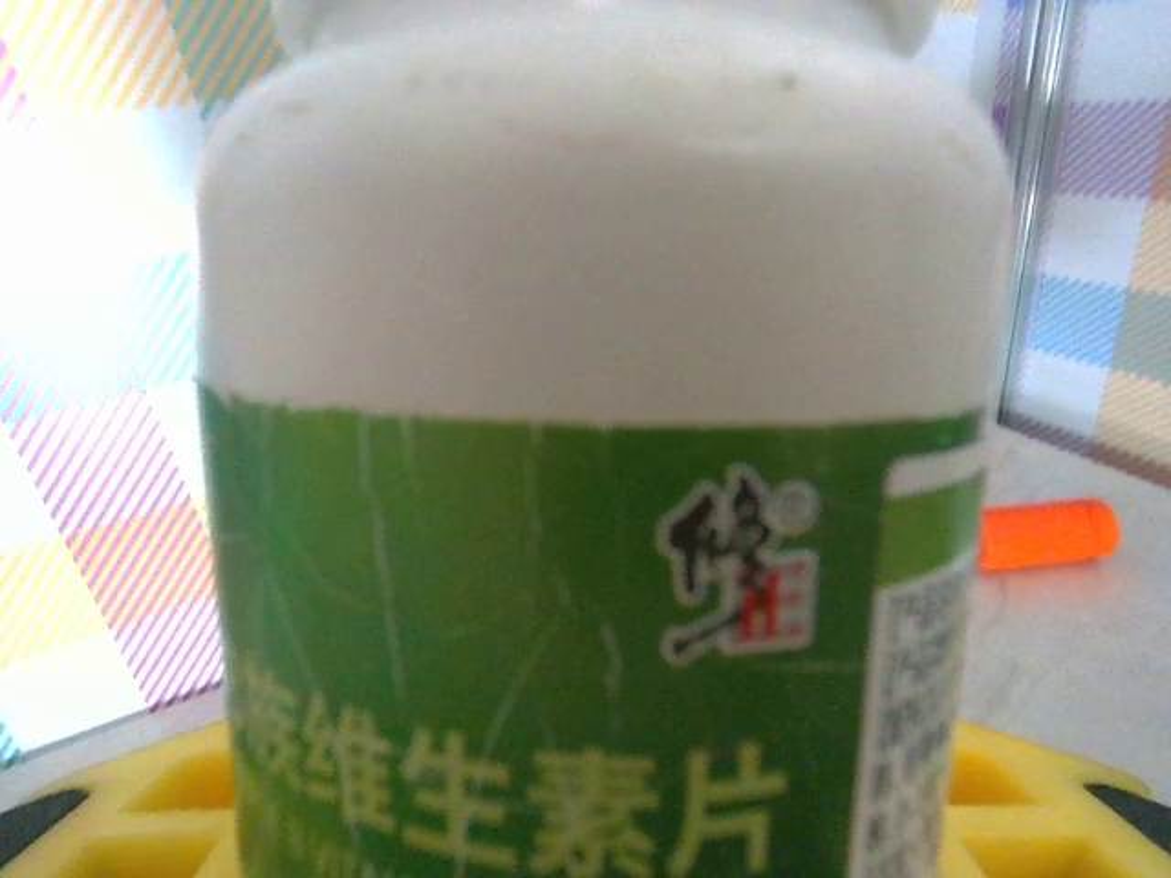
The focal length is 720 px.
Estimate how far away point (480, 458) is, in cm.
4.3
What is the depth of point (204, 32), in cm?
44.8
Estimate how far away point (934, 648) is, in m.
0.049
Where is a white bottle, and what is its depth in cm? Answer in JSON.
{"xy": [604, 306], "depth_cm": 4.2}
